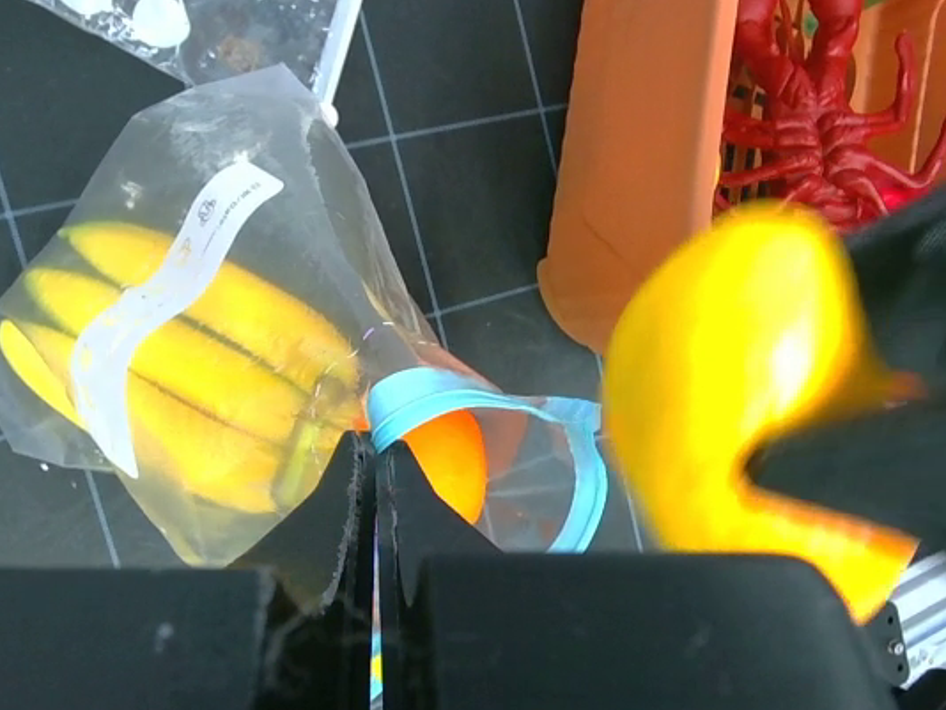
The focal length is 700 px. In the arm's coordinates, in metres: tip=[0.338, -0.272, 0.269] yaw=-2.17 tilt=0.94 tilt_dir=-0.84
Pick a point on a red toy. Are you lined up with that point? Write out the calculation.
Red toy: pixel (815, 92)
Where the gripper would land if lowered vertically: (238, 405)
Gap right in the image ≈ 0.335 m
Gap up in the image ≈ 0.191 m
Image right, in the arm's axes = (cos(yaw), sin(yaw)) = (cos(-2.17), sin(-2.17)) = (-0.564, -0.826)
Image up, in the arm's axes = (-sin(yaw), cos(yaw)) = (0.826, -0.564)
Move = gap right × image right + gap up × image up = 0.335 × (-0.564, -0.826) + 0.191 × (0.826, -0.564) = (-0.031, -0.384) m
New position = tip + move = (0.338, -0.272) + (-0.031, -0.384) = (0.307, -0.656) m
Length of the move = √((-0.031)² + (-0.384)²) = 0.385 m
Lined up (within 0.02 m)? 0.385 ≥ 0.02, so no
